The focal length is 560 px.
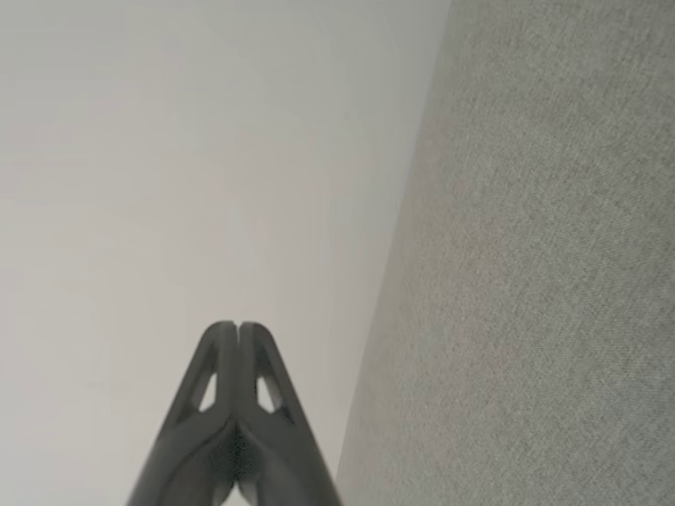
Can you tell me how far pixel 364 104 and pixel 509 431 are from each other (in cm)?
40.2

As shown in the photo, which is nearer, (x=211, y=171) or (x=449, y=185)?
(x=449, y=185)

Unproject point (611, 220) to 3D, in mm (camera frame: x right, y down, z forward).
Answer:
(84, -10, 194)

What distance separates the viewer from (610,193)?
194 millimetres

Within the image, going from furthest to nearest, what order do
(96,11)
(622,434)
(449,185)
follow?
(96,11) → (449,185) → (622,434)

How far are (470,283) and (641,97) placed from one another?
123 mm

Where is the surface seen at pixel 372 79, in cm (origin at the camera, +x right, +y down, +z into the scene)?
(3.4, -17.4, 57.9)

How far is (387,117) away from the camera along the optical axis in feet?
1.99

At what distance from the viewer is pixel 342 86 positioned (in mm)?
562

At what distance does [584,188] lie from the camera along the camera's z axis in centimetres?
20.5

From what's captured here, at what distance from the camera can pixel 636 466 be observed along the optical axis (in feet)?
0.61

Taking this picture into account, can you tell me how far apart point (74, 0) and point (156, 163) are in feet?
0.53

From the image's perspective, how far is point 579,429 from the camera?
210 mm

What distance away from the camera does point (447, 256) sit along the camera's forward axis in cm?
30.9

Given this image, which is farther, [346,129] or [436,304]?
[346,129]

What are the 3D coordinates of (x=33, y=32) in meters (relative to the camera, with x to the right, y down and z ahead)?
(-0.268, -0.198, 0.460)

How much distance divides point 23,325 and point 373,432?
15.94 inches

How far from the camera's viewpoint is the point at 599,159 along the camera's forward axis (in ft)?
0.65

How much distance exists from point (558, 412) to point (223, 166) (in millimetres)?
404

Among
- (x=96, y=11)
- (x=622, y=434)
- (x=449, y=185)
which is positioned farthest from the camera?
(x=96, y=11)

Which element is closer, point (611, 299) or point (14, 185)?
point (611, 299)

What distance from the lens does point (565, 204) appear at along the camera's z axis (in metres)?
0.22

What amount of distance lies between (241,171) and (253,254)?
91 mm
